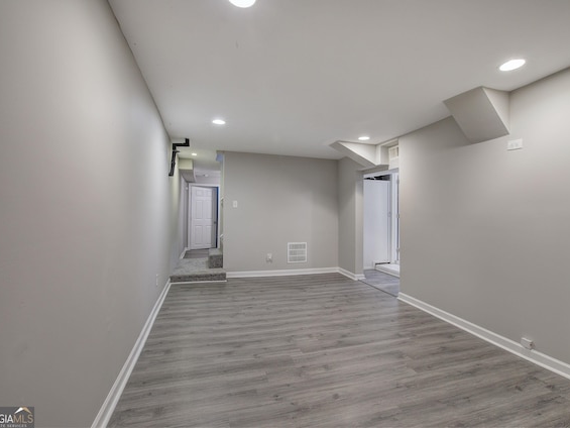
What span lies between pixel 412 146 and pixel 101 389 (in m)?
4.03

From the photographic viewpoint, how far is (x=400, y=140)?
3857 mm

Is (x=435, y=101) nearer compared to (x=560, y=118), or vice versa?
(x=560, y=118)

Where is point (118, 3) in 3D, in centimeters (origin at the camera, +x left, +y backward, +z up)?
(94, -151, 120)

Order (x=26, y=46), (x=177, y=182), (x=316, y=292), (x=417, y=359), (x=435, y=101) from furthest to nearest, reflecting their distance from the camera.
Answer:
(x=177, y=182) > (x=316, y=292) > (x=435, y=101) > (x=417, y=359) > (x=26, y=46)

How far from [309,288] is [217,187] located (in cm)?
591

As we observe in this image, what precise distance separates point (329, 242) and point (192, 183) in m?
5.48

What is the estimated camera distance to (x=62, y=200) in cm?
108

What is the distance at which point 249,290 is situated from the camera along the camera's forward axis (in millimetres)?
4311

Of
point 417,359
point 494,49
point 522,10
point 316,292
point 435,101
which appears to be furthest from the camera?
point 316,292

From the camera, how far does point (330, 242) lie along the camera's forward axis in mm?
5652

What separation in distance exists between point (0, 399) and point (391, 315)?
336cm

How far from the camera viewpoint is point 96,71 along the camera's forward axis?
1394 mm

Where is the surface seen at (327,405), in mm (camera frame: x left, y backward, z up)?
(-282, -1702, -1258)

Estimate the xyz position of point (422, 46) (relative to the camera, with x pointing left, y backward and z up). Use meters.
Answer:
(-0.96, -1.78, 1.16)

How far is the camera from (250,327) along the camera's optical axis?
2911 millimetres

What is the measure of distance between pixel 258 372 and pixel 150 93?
275 centimetres

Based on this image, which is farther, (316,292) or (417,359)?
(316,292)

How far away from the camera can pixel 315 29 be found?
165 centimetres

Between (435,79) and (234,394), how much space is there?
294 centimetres

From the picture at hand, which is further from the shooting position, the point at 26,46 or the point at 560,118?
the point at 560,118

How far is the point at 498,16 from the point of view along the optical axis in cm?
148

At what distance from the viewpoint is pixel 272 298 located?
12.8ft
